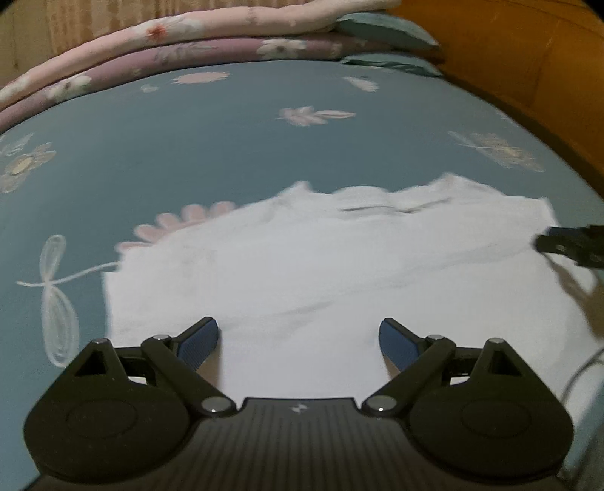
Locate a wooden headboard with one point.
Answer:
(529, 76)

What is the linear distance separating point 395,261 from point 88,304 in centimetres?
22.8

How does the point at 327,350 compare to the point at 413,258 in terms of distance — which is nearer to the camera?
the point at 327,350

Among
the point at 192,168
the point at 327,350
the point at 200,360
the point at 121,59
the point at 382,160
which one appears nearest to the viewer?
the point at 200,360

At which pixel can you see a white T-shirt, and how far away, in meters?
(321, 272), 0.192 meters

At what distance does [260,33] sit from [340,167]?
2.559ft

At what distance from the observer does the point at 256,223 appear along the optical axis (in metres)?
0.225

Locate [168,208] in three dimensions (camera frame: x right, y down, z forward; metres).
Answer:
(-0.117, -0.042, 0.232)

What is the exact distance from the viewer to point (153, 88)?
0.528 metres

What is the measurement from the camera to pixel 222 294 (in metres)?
0.177

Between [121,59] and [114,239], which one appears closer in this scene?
[114,239]

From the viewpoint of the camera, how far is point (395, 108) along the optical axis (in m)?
0.465

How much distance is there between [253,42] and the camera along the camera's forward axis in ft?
2.362

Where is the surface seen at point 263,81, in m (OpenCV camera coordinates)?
(-0.078, -0.381, 0.533)

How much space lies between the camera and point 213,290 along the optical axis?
0.178m

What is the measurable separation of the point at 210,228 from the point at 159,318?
0.086 m

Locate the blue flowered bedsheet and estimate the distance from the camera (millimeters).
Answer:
[188, 150], 305 millimeters

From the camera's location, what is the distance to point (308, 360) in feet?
0.491

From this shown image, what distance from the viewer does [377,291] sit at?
182 millimetres

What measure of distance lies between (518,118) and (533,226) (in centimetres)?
68.1
